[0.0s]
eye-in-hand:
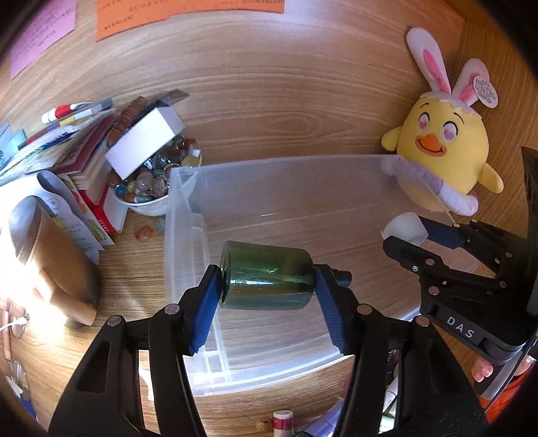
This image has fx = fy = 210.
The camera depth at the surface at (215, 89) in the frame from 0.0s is one hundred ninety-six millimetres.
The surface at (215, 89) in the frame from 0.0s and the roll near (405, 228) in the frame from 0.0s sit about two hundred thirty-eight millimetres from each other.
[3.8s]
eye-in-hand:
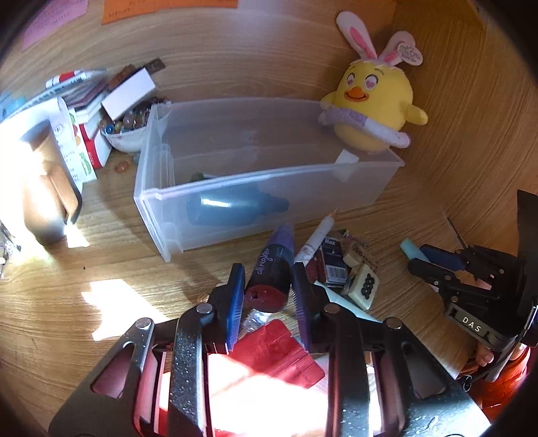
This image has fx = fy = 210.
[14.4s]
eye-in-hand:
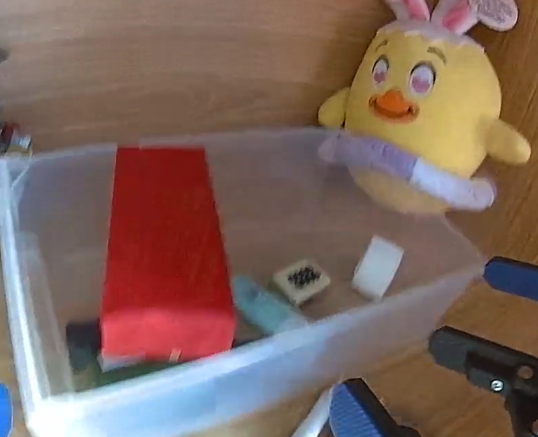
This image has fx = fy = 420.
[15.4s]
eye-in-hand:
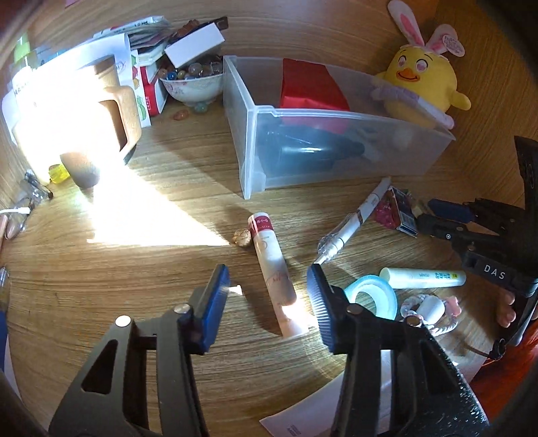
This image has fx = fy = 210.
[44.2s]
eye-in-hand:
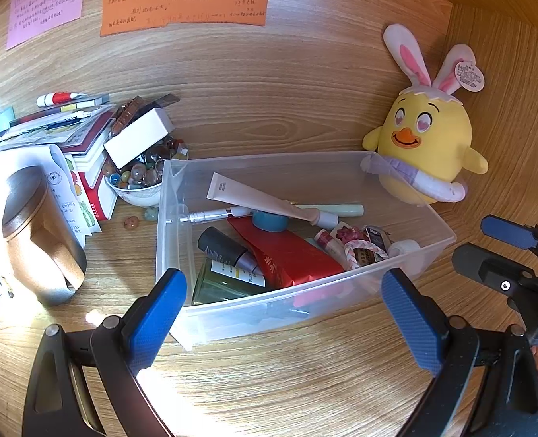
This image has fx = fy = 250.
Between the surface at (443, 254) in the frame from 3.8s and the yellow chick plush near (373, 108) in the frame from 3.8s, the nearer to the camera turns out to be the surface at (443, 254) in the frame from 3.8s.
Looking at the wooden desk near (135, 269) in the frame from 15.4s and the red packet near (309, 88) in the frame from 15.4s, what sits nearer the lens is the wooden desk.
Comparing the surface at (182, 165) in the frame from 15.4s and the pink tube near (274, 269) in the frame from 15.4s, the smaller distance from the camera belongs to the pink tube near (274, 269) in the frame from 15.4s.
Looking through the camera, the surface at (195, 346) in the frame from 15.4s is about sixty-one millimetres away.
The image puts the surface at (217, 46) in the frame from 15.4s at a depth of one hundred ninety-nine millimetres.
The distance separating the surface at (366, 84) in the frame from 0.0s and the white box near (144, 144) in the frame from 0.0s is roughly two hundred eighty millimetres.
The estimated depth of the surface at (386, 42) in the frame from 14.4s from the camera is three hundred forty-three millimetres.
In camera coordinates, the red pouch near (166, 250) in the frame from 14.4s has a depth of one hundred eighty millimetres.
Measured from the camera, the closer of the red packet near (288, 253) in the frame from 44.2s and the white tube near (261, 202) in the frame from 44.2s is the red packet.
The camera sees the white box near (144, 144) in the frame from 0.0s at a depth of one hundred fifty-four millimetres.
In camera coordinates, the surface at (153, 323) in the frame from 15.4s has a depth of sixty-seven millimetres.
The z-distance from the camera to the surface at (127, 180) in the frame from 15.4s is one hundred sixty-three millimetres.
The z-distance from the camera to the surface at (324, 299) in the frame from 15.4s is eighty-two millimetres.
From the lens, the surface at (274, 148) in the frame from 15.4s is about one hundred thirty-one millimetres away.
